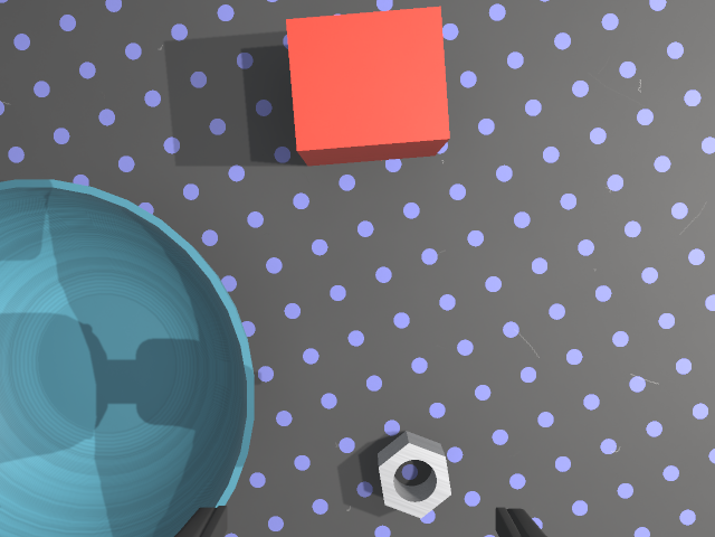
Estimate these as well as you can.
> Please tell me the depth of the block at column 369, row 85 as seen from the camera. Tell me briefly.
Close to 222 mm.
> From where this photo was taken, how far away is the surface at column 110, row 171? Tell me briefly.
271 mm from the camera.
> What's the distance to the nut at column 421, row 492 from the camera position? Tell me briefly.
269 mm from the camera.
